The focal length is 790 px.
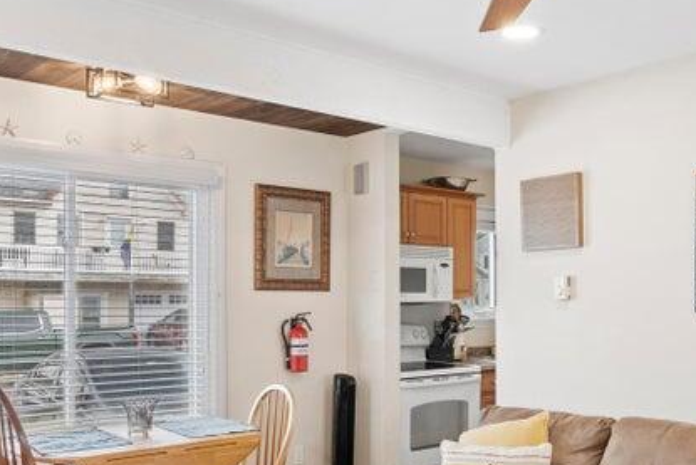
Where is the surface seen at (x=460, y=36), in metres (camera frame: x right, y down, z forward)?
(0.44, -0.74, 3.08)

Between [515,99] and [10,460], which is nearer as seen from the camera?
[10,460]

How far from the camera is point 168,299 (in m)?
4.43

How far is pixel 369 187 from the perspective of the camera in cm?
487

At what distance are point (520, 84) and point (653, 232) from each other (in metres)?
0.96

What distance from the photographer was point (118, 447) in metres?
3.37

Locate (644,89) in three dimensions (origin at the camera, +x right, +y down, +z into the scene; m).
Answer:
(1.29, -0.61, 3.36)

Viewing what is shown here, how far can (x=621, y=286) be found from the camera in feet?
11.0

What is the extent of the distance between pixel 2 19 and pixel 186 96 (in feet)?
5.12

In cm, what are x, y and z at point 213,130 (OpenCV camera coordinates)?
(-71, -54, 455)

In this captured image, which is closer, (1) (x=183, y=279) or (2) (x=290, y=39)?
(2) (x=290, y=39)

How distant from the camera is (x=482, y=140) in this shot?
12.7 ft

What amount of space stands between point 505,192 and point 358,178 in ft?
3.96

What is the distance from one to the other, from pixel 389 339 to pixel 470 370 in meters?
0.77

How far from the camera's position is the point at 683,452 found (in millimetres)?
2750

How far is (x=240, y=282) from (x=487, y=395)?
2028mm

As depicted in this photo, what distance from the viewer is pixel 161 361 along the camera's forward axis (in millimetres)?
4364

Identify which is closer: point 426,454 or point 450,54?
point 450,54

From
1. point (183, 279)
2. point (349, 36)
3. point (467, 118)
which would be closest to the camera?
point (349, 36)

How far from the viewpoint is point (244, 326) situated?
4550 mm

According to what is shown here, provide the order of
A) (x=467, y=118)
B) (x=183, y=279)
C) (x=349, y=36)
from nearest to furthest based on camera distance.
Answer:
(x=349, y=36), (x=467, y=118), (x=183, y=279)

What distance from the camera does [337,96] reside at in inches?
131

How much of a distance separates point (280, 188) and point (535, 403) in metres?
1.97
